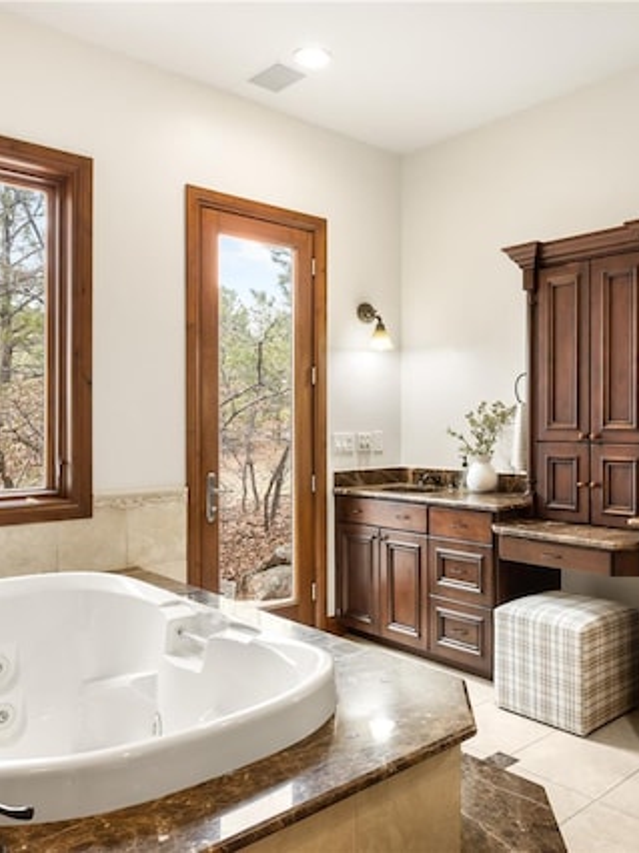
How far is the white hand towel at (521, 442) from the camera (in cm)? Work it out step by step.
Edge pixels: (522, 402), (518, 473)
True size ~ 36.1 cm
Size in pixels = sqrt((522 - 518)**2 + (473 - 402)**2) = 71 px
Focal length ~ 710 px
Distance from the camera = focal length * true size / size in pixels = 710 * 36.1 / 71 = 361.0 cm
